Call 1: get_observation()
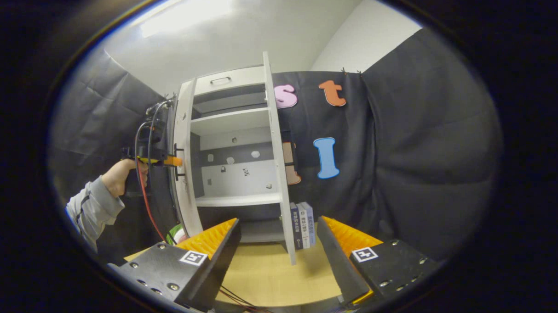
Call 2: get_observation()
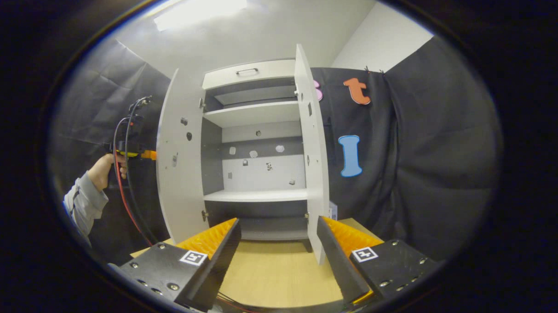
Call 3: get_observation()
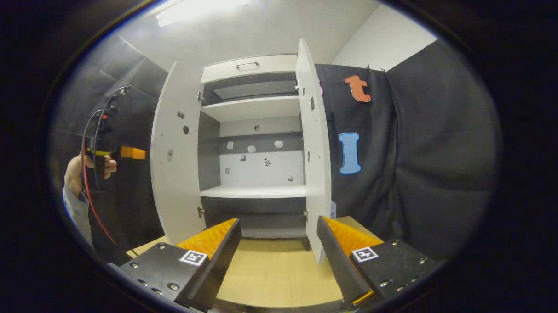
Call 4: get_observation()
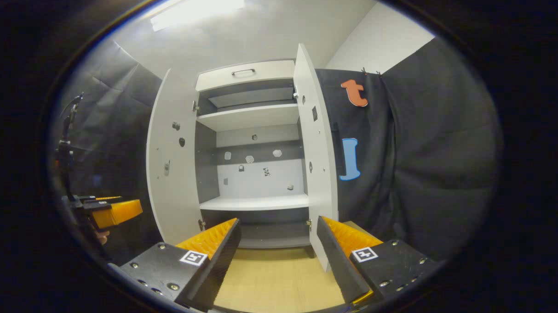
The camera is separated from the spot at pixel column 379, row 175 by 87.0 cm.
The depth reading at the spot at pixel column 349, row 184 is 90.9 cm.
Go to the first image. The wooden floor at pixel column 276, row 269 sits 43.6 cm from the camera.
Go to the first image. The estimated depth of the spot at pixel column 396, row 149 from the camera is 74.7 cm.
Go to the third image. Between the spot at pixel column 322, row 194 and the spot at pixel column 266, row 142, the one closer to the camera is the spot at pixel column 322, row 194.
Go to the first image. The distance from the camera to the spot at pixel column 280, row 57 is 199.8 cm.
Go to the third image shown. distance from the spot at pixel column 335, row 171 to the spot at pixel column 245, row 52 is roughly 235.7 cm
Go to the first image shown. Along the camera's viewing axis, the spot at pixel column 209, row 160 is 90.2 cm out.
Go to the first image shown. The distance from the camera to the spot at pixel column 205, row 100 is 70.5 cm.
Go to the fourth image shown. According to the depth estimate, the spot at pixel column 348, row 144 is 90.7 cm from the camera.
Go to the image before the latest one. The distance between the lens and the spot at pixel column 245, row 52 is 174.0 cm.
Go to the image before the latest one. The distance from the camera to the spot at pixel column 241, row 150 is 89.2 cm.
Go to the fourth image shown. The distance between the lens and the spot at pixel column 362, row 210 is 91.0 cm.
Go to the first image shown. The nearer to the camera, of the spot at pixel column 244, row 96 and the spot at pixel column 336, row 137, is the spot at pixel column 244, row 96.
